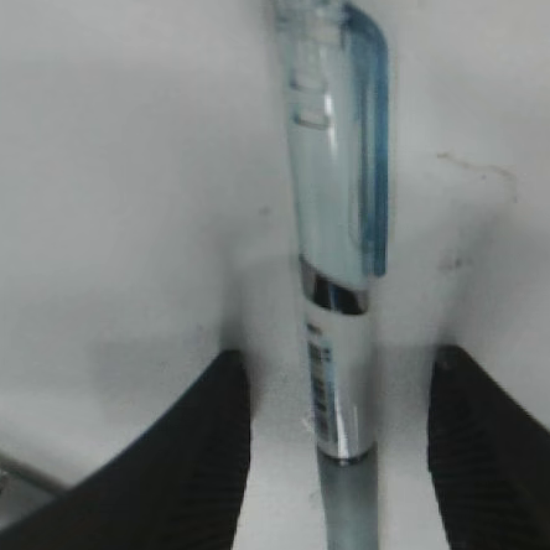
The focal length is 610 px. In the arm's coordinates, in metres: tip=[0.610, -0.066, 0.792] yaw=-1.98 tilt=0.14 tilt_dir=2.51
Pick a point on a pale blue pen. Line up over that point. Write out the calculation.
Pale blue pen: pixel (333, 51)
Spot straight below the gripper: (334, 366)
Error right in the image ≈ -0.001 m
Error up in the image ≈ 0.064 m
Image right, in the arm's axes = (cos(yaw), sin(yaw)) = (cos(-1.98), sin(-1.98)) = (-0.398, -0.917)
Image up, in the arm's axes = (-sin(yaw), cos(yaw)) = (0.917, -0.398)
Move = error right × image right + error up × image up = -0.001 × (-0.398, -0.917) + 0.064 × (0.917, -0.398) = (0.059, -0.025) m
New position = tip + move = (0.610, -0.066) + (0.059, -0.025) = (0.669, -0.091) m
Length of the move = √(0.059² + (-0.025)²) = 0.064 m
Lined up already (within 0.02 m)? 0.064 ≥ 0.02, so no
